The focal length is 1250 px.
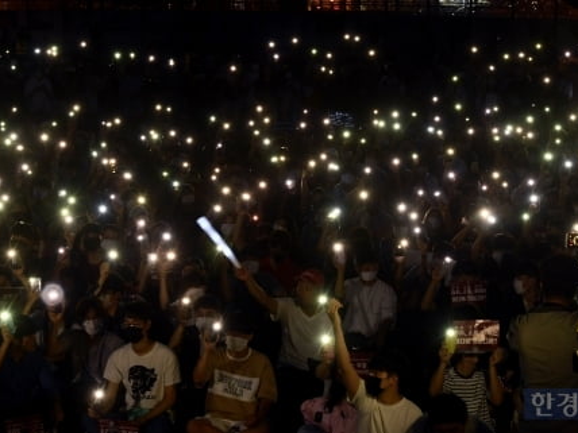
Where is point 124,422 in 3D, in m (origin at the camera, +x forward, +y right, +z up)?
(8.39, -1.10, -1.39)

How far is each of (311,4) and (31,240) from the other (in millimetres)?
21051

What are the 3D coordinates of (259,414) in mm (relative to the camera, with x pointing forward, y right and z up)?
(8476, -196, -1343)

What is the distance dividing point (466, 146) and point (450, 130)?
1.97 m

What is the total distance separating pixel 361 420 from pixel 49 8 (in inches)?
996

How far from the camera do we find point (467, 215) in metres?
14.1

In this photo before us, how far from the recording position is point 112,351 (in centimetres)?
919

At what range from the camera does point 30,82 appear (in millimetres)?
22610

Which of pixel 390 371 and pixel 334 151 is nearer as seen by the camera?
pixel 390 371

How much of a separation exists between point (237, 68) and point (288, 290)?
47.2 feet

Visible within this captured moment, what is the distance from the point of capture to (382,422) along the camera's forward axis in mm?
7275

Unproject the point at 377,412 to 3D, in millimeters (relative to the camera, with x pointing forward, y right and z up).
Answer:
(7318, 517, -1144)

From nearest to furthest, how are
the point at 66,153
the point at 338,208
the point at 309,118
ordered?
the point at 338,208 → the point at 66,153 → the point at 309,118

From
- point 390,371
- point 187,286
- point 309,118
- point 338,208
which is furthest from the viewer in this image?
point 309,118

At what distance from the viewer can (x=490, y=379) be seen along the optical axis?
7.73m

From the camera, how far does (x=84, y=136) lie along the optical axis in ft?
62.5

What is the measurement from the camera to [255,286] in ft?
32.0

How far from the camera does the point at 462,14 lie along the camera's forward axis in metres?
31.3

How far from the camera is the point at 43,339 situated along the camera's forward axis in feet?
31.3

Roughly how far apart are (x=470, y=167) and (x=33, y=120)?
305 inches

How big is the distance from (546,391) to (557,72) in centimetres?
1827

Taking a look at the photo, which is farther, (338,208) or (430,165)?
(430,165)

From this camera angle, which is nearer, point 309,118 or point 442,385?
point 442,385
